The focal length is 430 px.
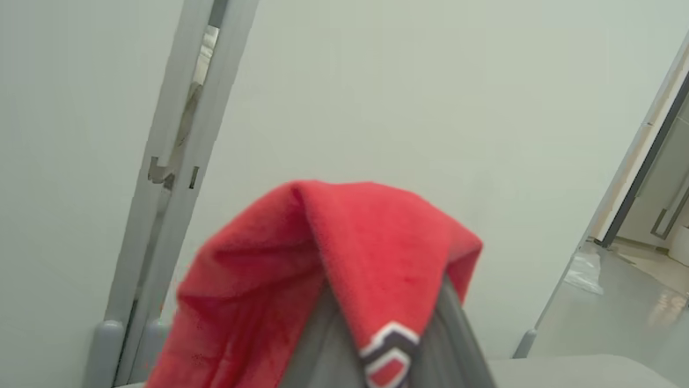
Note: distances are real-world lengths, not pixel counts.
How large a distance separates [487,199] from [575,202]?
0.298m

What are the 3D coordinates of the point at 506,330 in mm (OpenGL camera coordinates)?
(433, -365, -1144)

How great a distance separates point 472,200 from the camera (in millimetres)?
898

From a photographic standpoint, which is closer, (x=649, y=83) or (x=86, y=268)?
(x=86, y=268)

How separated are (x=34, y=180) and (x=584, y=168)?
3.528 feet

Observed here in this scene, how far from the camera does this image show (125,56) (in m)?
0.562

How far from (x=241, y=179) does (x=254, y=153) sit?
4.7 cm

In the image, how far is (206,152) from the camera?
2.153 feet

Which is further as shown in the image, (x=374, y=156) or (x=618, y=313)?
(x=618, y=313)

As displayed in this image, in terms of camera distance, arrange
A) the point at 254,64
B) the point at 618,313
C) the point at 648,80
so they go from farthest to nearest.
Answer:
the point at 618,313
the point at 648,80
the point at 254,64

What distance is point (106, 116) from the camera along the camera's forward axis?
0.583 metres

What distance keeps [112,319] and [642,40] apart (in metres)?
1.184

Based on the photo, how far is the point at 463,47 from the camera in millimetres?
737

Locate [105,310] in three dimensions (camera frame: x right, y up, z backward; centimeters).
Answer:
(-36.4, -17.7, -68.5)

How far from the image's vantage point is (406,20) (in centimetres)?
67.5

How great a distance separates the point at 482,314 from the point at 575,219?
34.1 centimetres

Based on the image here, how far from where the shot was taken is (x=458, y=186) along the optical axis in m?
0.867

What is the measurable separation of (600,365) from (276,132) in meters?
0.722

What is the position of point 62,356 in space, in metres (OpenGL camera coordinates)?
(-0.430, -0.249, -0.688)

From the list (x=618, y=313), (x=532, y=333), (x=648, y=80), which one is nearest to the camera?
(x=648, y=80)

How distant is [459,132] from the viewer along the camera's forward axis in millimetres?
811

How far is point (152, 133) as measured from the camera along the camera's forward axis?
2.019ft

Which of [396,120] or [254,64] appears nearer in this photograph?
[254,64]
